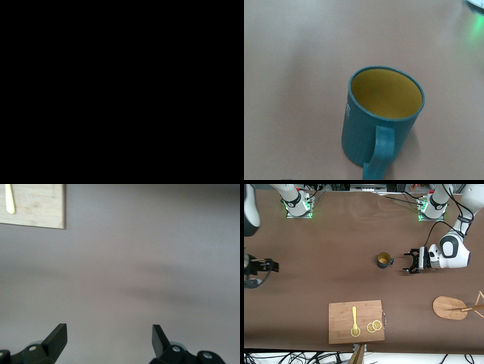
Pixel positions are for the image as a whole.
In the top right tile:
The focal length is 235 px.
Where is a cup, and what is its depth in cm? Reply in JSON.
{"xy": [382, 119], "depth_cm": 20.6}
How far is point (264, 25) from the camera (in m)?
0.449
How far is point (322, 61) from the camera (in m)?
0.403
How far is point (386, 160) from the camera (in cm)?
20.7
